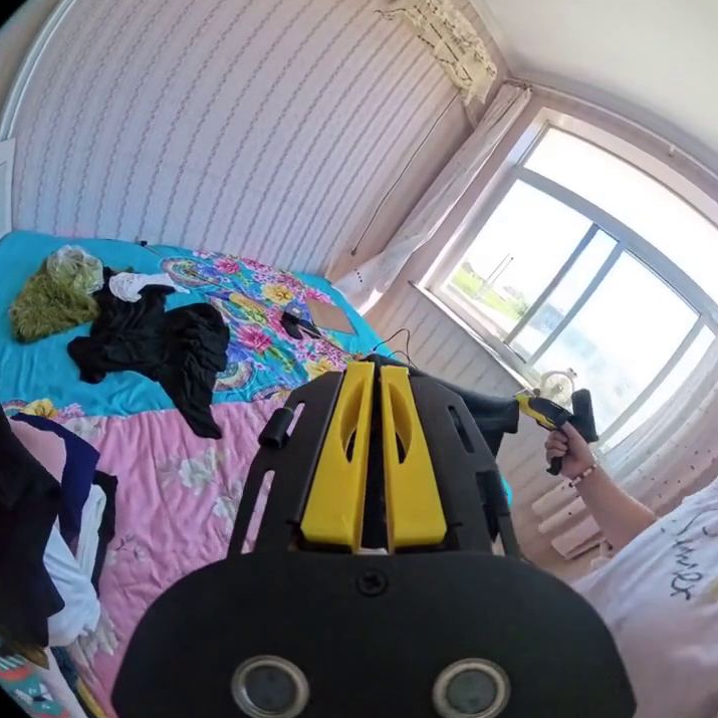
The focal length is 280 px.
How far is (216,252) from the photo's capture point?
165.1 cm

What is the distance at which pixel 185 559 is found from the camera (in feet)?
1.502

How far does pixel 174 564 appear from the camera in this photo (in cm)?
43.5

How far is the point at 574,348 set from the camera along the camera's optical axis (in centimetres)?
163.9

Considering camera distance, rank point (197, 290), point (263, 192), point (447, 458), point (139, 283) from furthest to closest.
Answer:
point (263, 192), point (197, 290), point (139, 283), point (447, 458)

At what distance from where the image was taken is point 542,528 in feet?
4.937

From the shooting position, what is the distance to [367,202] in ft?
6.606

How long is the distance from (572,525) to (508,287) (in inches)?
72.60

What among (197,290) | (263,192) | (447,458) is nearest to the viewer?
(447,458)

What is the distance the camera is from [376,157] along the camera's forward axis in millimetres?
1762

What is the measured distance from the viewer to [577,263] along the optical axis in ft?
5.231

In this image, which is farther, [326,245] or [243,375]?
[326,245]

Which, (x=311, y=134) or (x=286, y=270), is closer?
(x=311, y=134)

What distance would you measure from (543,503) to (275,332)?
2041mm

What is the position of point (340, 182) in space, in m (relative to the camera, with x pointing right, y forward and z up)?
(-0.148, 1.787, 1.251)

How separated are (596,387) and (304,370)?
1.912m

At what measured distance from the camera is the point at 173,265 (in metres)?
1.298

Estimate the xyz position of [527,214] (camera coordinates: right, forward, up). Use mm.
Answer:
(1341, 1851, 1182)

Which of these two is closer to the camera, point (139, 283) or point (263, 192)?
point (139, 283)

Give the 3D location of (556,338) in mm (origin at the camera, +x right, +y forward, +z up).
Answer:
(1431, 1736, 150)

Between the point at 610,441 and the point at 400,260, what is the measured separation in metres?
2.125

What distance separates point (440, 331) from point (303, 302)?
3.664 feet

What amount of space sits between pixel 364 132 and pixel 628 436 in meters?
2.648
